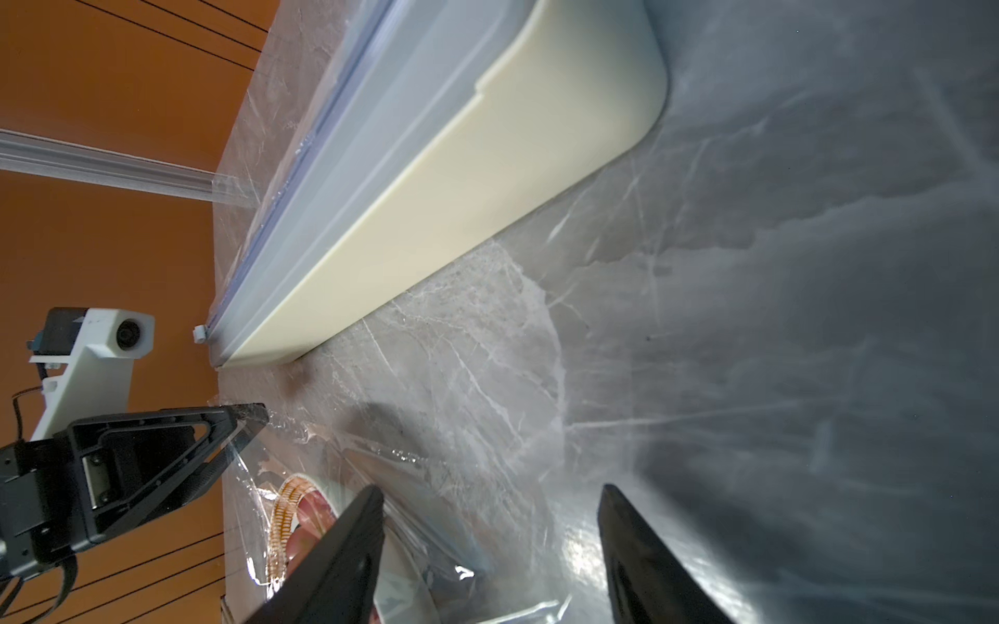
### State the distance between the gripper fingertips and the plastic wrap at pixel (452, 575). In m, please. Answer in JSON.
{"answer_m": 0.101}

